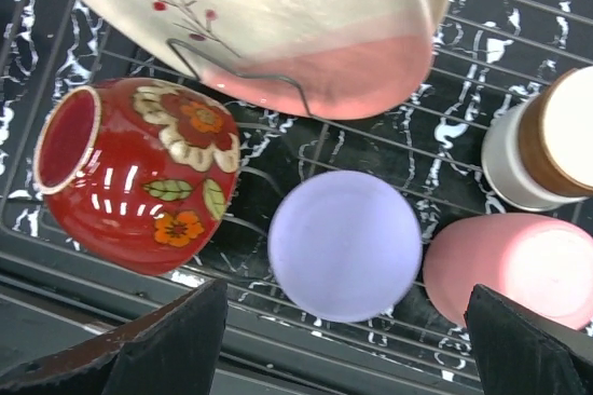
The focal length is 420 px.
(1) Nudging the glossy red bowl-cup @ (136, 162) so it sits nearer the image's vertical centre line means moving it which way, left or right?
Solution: right
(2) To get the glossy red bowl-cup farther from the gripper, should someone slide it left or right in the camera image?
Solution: left
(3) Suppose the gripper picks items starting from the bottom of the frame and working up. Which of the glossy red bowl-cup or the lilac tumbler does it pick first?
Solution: the lilac tumbler
